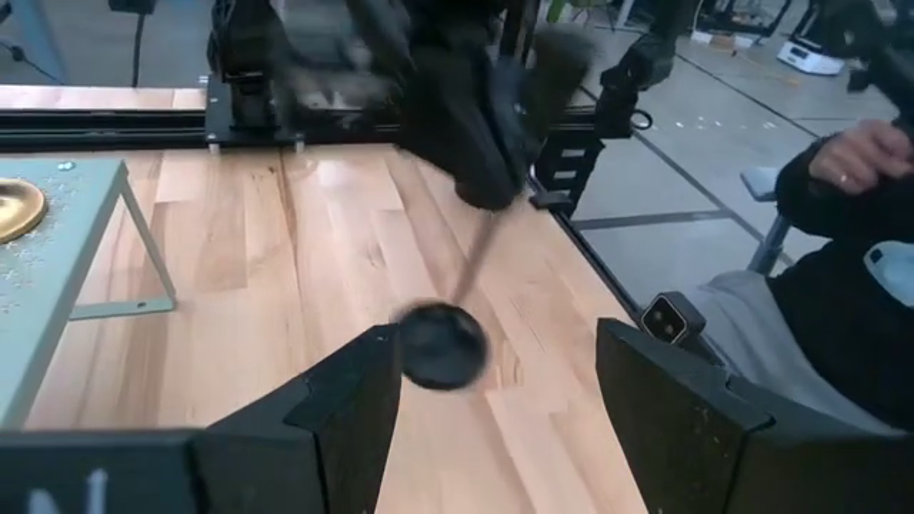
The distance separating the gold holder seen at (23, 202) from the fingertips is 30.5 cm.
